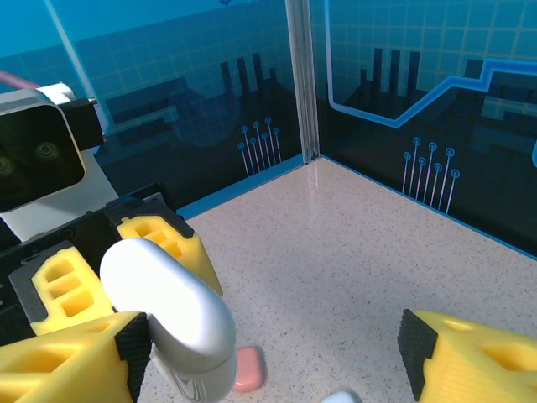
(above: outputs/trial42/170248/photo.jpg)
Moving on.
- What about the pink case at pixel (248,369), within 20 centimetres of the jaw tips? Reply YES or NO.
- NO
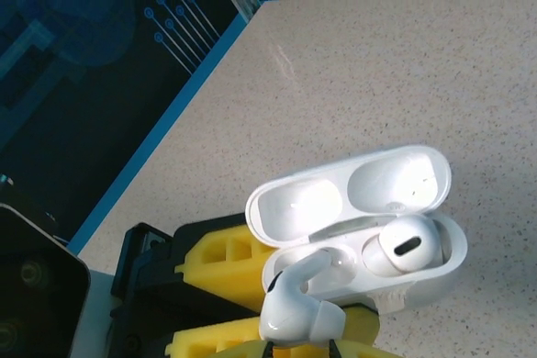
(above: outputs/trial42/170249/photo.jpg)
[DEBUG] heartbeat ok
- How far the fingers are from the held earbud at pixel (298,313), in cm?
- 1.1 centimetres
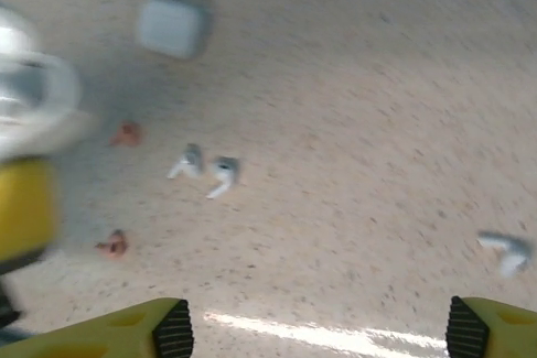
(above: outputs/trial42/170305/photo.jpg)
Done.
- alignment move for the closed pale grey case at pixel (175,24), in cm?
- Left: 11.3 centimetres, then up: 1.6 centimetres
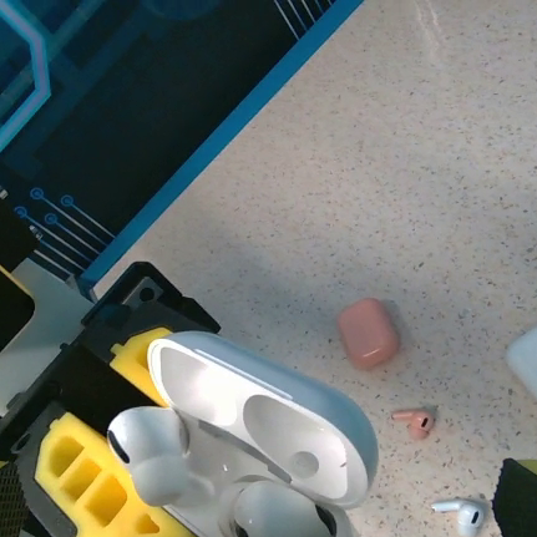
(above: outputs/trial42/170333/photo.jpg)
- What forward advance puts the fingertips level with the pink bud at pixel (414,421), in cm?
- 21.2 centimetres
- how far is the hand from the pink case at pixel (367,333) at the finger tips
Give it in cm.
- 32.5 centimetres
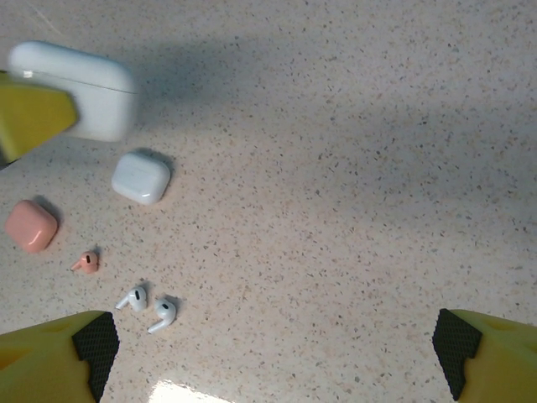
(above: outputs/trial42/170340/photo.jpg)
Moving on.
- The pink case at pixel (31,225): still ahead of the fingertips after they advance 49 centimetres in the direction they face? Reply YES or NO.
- NO
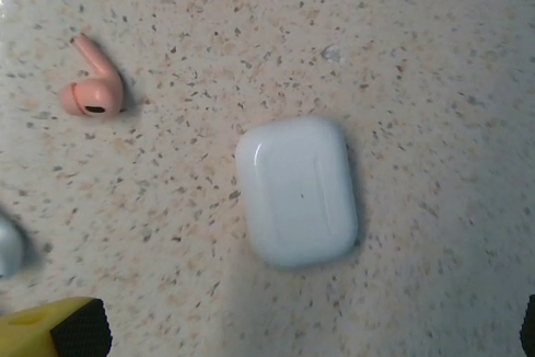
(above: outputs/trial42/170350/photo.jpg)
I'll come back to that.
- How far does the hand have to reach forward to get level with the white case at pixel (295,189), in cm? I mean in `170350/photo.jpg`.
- 7.5 centimetres
